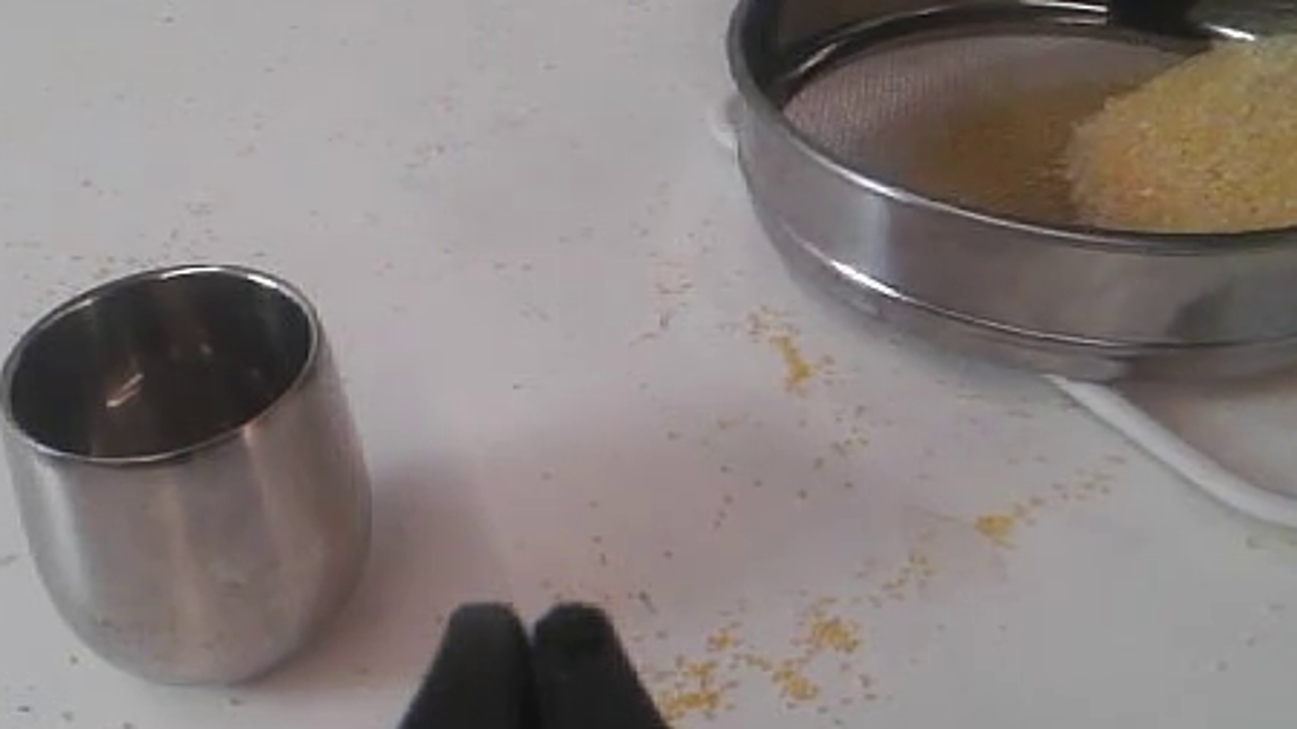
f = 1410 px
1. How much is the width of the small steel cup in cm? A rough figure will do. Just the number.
7
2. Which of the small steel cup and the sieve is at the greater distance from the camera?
sieve
